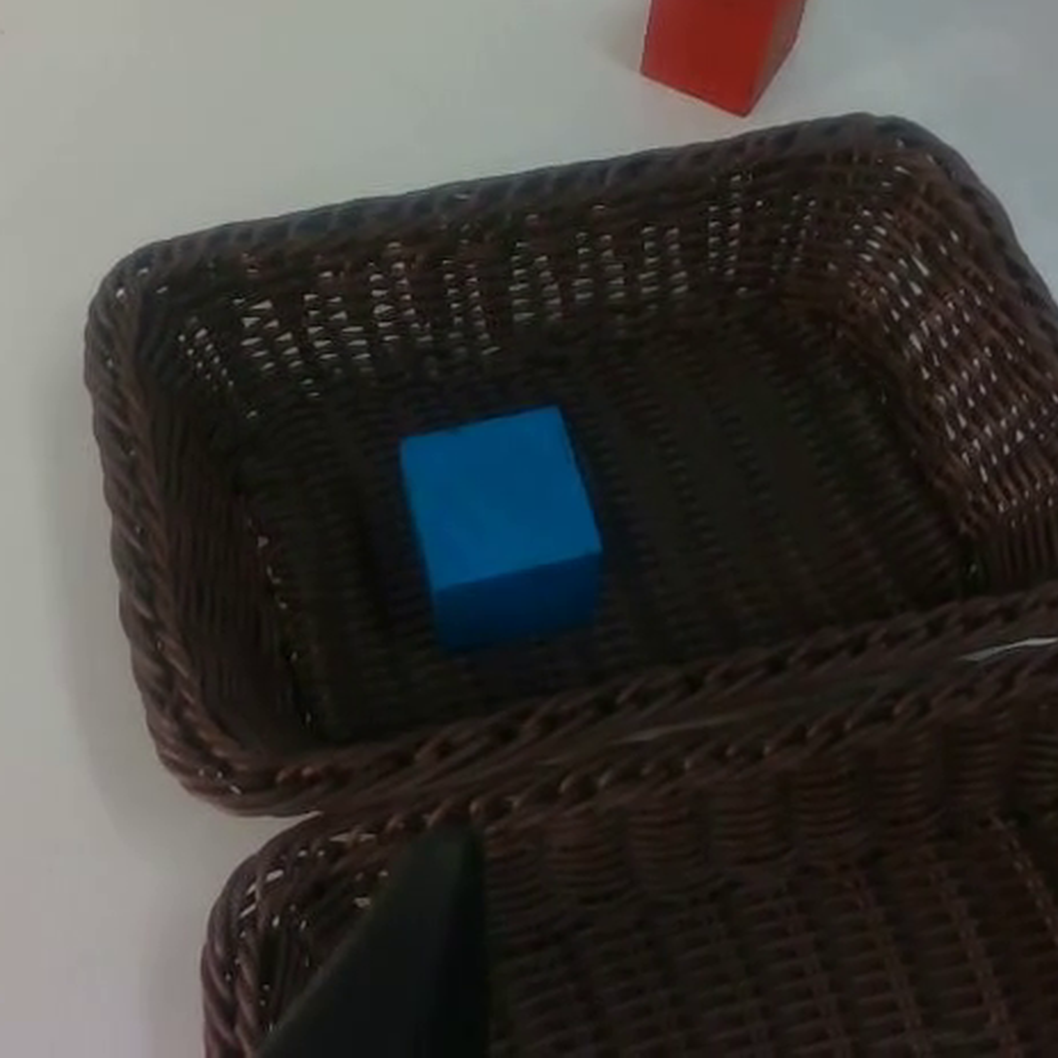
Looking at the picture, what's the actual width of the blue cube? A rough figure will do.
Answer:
51 millimeters.
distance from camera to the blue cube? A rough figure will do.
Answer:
394 millimeters.
